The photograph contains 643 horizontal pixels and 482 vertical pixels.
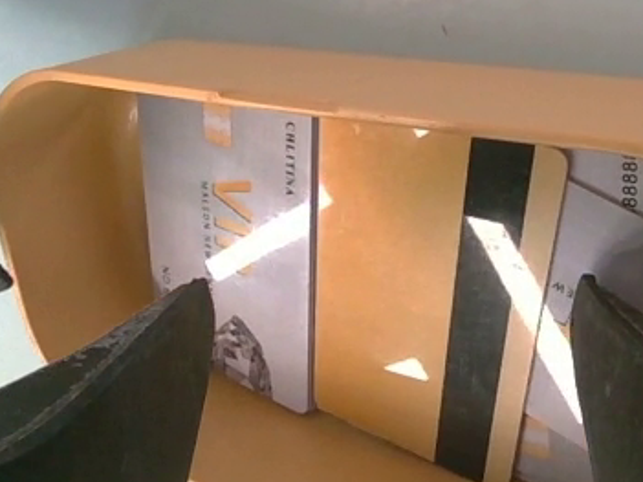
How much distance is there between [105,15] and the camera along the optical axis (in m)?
0.216

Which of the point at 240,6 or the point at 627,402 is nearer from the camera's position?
the point at 627,402

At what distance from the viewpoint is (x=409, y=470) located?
0.189 m

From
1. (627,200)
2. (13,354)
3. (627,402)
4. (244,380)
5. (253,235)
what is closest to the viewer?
(627,402)

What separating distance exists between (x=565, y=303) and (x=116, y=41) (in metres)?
0.139

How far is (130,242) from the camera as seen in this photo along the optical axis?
228mm

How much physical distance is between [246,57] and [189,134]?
0.107ft

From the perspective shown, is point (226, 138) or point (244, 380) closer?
point (226, 138)

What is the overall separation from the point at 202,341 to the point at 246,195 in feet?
0.180

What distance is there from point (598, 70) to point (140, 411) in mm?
99

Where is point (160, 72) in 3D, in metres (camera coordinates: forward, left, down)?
(0.155, 0.031, -0.033)

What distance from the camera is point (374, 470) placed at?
19.0 cm

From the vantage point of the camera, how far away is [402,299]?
0.174 m

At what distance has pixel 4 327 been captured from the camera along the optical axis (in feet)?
1.046

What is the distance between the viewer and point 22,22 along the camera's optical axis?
23.8cm

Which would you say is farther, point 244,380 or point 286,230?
point 244,380

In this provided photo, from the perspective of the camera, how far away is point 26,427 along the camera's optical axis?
0.085 metres

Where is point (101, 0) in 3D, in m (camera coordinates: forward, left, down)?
(0.214, 0.058, -0.064)

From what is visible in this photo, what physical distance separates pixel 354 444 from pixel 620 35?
116 millimetres

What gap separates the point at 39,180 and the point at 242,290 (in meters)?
0.057

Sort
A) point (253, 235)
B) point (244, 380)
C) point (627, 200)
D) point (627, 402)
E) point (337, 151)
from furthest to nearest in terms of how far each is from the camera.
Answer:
point (244, 380)
point (253, 235)
point (337, 151)
point (627, 200)
point (627, 402)

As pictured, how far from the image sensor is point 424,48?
0.162 metres

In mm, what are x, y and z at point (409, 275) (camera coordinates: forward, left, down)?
(170, -19, 7)
